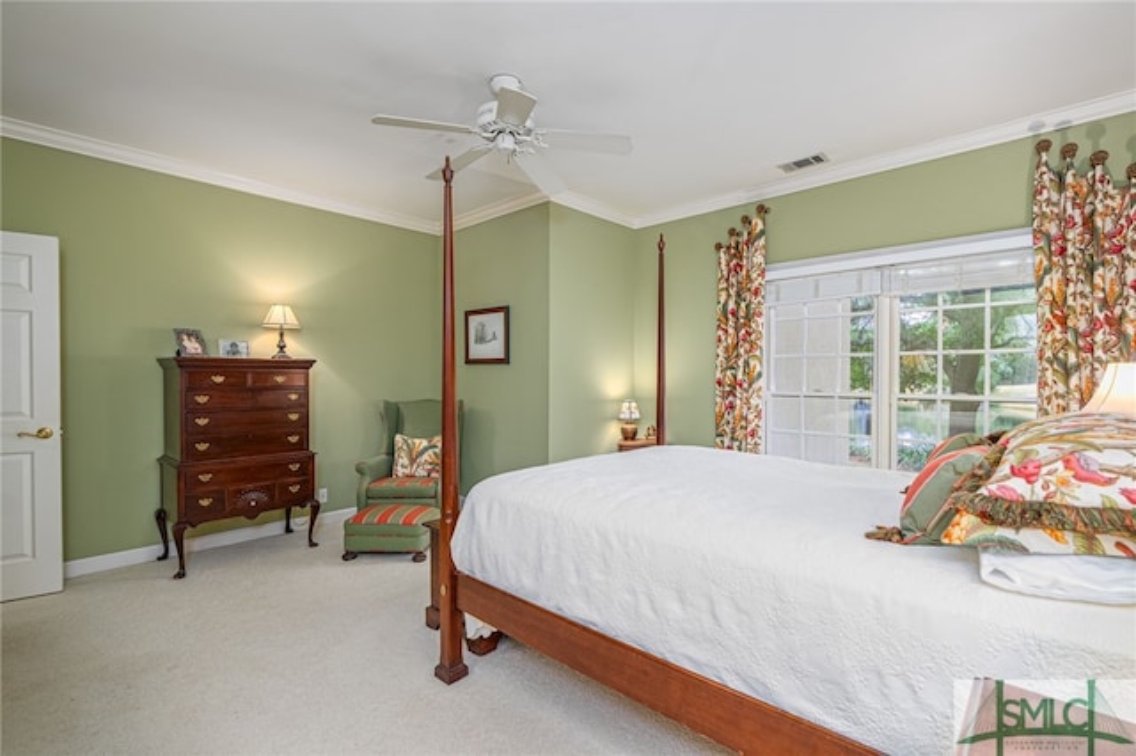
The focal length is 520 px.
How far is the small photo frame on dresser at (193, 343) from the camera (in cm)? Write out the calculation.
Edges: (175, 342), (206, 342)
True size ≈ 22.2 cm
Size in pixels = 206 - 175 = 31 px
Depth = focal length * true size / size in pixels = 520 * 22.2 / 31 = 372.4 cm
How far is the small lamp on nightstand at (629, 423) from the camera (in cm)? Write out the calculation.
Edges: (629, 399), (629, 441)
True size ≈ 38.5 cm
Size in pixels = 441 - 399 = 42 px
Depth = focal length * true size / size in pixels = 520 * 38.5 / 42 = 476.7 cm
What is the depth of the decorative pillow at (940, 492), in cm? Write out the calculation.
Edges: (969, 435), (908, 542)
True size ≈ 34.3 cm
Size in pixels = sqrt((969 - 908)^2 + (542 - 435)^2) = 123 px
Depth = focal length * true size / size in pixels = 520 * 34.3 / 123 = 145.0 cm
